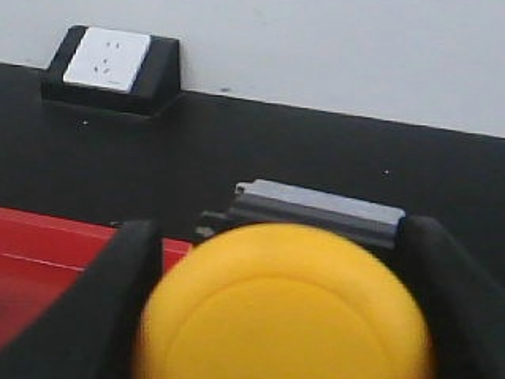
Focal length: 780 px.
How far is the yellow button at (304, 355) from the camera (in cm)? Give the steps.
Physical span ≈ 3.7 cm
Edge pixels: (136, 355), (431, 355)
Span in pixels = 431 - 136 = 295 px
Depth = focal length × physical span / span in pixels = 780 × 3.7 / 295 = 9.8 cm
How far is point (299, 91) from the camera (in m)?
0.956
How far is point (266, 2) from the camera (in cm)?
92.5
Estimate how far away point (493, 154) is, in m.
0.867
